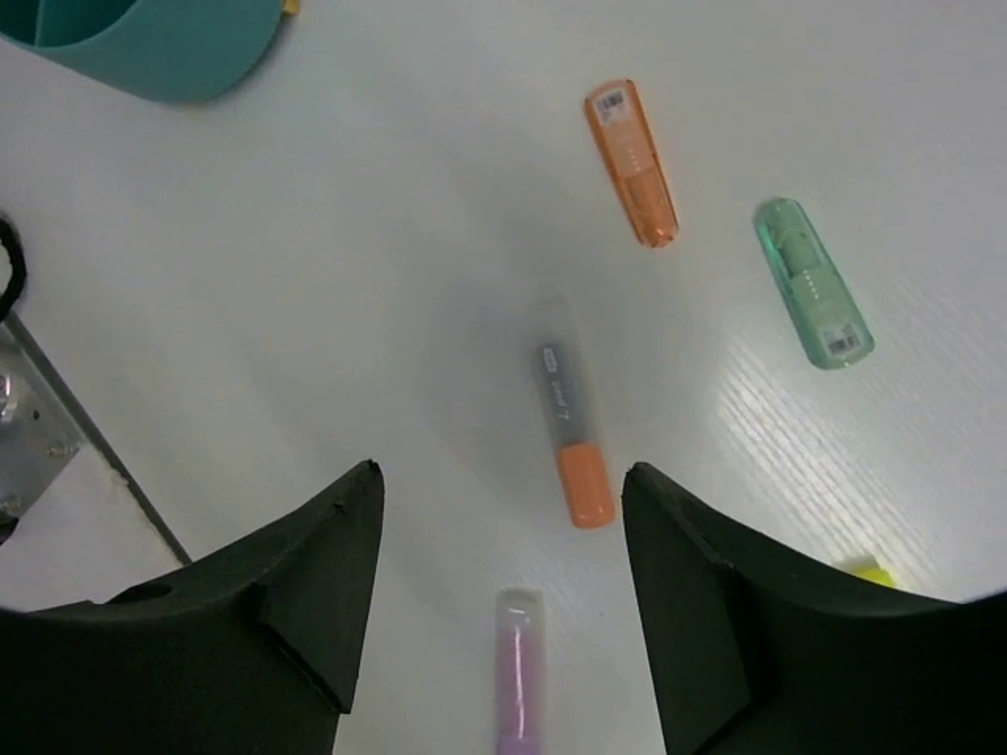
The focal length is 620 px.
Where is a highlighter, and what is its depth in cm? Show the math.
Pixel: (560, 378)
Endpoints: (543, 305), (596, 528)
Size in the image = sqrt((596 - 543)^2 + (528 - 305)^2) = 229 px
True size: about 12.1 cm
Distance = focal length * true size / size in the image = 620 * 12.1 / 229 = 32.8 cm
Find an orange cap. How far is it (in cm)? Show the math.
Pixel: (582, 463)
Endpoints: (576, 446), (597, 527)
Size in the image = sqrt((597 - 576)^2 + (527 - 446)^2) = 84 px
True size: about 4.3 cm
Distance = focal length * true size / size in the image = 620 * 4.3 / 84 = 31.7 cm
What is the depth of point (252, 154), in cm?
37.4
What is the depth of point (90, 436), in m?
0.418
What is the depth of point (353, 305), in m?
0.362
